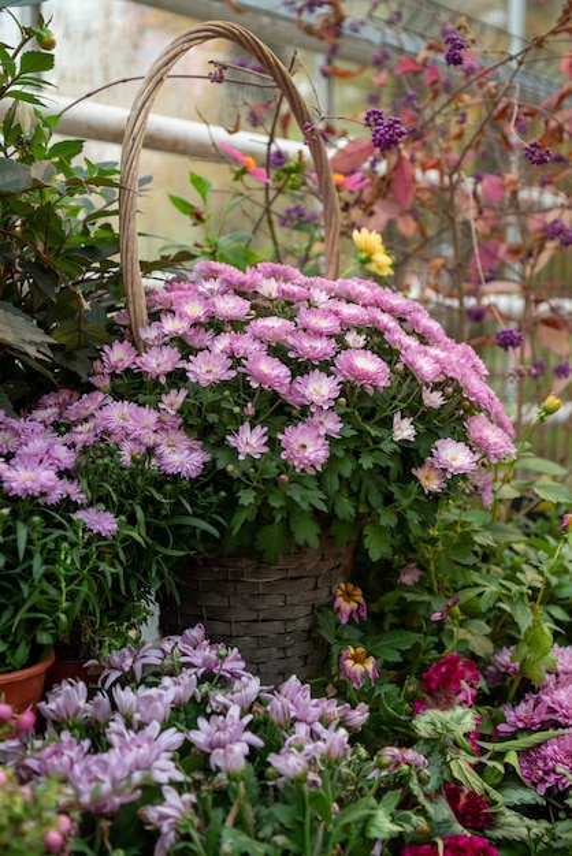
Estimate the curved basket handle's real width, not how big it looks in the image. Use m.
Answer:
Approximately 0.21 m.
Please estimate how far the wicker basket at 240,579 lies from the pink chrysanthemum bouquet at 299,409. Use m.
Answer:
Approximately 0.16 m.
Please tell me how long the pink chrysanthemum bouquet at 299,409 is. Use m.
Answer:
Approximately 0.37 m.
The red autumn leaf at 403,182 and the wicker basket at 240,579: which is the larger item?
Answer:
The wicker basket.
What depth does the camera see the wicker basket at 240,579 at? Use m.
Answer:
Approximately 1.21 m.
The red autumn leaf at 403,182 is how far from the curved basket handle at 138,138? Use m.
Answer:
Approximately 0.63 m.
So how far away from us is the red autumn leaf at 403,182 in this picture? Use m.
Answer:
Approximately 1.78 m.
